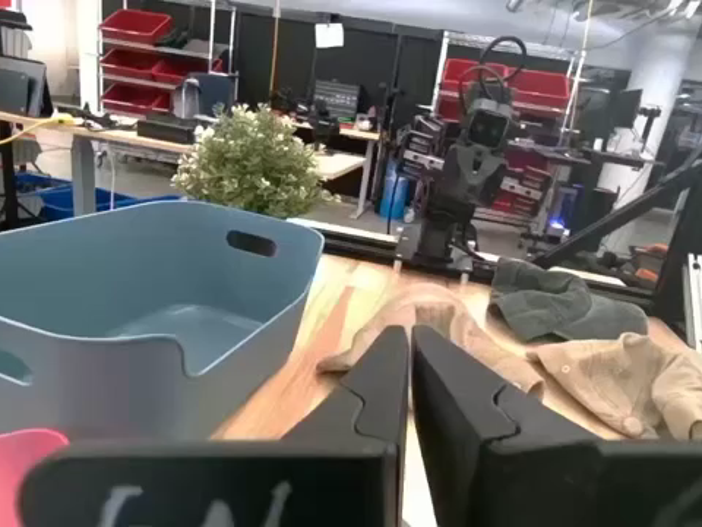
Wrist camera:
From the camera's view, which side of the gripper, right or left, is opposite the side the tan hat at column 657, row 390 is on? left
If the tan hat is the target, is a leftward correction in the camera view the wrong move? yes
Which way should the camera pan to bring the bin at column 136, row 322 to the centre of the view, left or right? left
